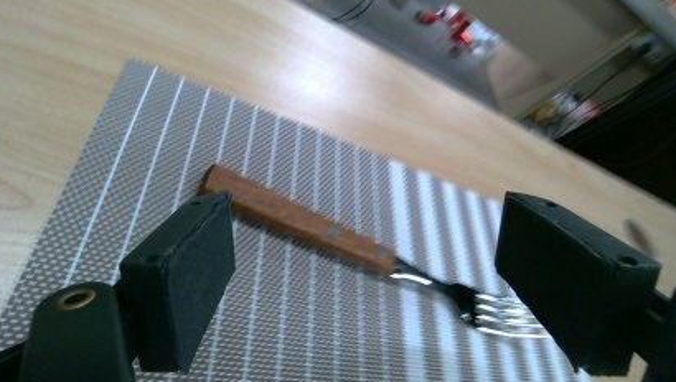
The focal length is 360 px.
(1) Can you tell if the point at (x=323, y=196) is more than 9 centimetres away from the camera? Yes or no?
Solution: yes
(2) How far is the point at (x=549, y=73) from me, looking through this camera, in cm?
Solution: Approximately 168.8 centimetres.
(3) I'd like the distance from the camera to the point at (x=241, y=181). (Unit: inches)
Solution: Around 6.2 inches.
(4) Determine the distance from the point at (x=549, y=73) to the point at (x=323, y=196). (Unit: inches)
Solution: Estimated: 74.3 inches.
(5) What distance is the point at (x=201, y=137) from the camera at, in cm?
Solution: Its depth is about 17.1 centimetres.
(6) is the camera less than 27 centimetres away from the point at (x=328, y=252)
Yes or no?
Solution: yes
